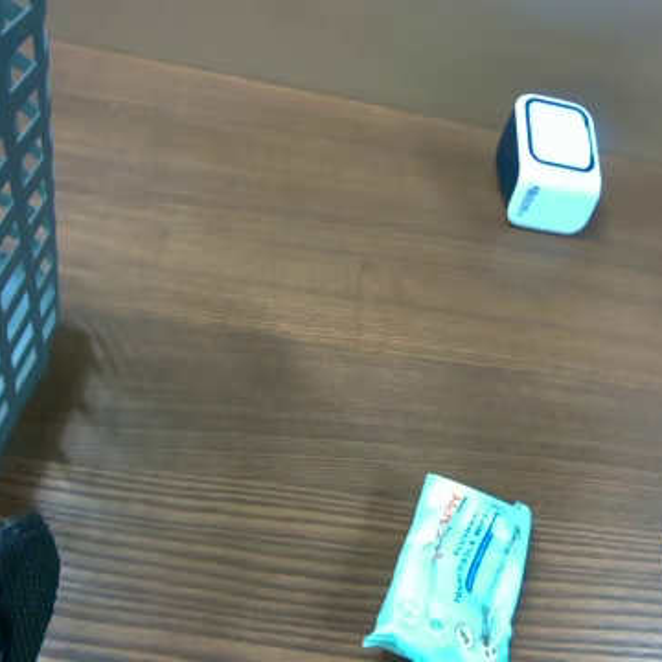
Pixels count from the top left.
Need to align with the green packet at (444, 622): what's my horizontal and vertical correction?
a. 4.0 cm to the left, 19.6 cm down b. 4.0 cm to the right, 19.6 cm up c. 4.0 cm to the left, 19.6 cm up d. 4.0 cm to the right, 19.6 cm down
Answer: d
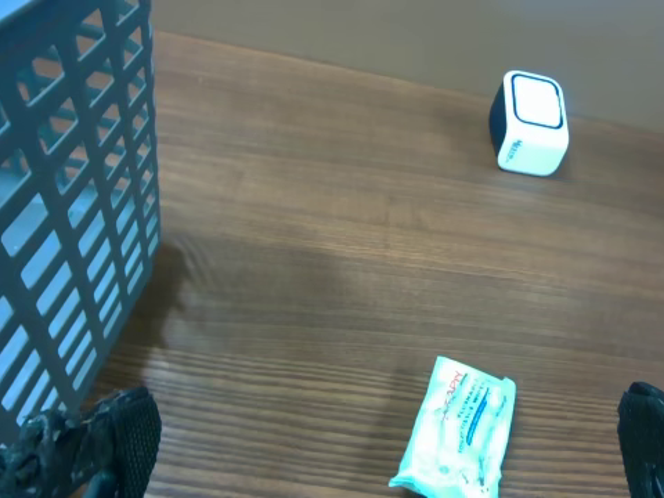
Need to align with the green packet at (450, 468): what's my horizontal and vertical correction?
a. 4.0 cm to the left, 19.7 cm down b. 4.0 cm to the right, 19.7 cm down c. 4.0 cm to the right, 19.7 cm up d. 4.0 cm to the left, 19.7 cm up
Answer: b
